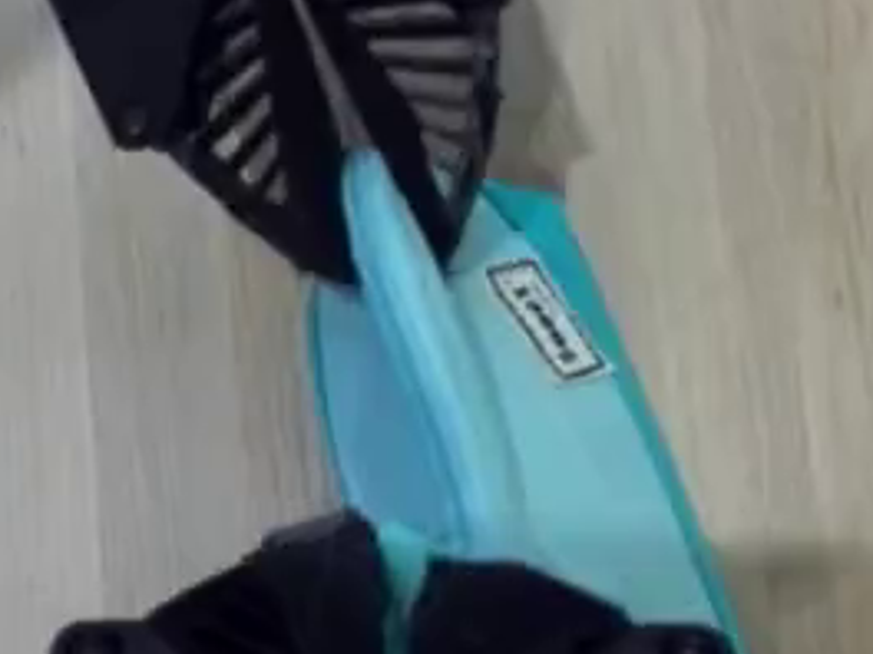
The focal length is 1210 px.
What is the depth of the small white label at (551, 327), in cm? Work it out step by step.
Actual size: about 3.3 cm
Edges: (507, 265), (588, 378)
Size in the image = sqrt((588 - 507)^2 + (378 - 265)^2) = 139 px
Distance = focal length * actual size / size in the image = 1210 * 3.3 / 139 = 28.7 cm
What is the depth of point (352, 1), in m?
0.23
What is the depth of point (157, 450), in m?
0.35
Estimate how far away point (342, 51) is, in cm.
23.7
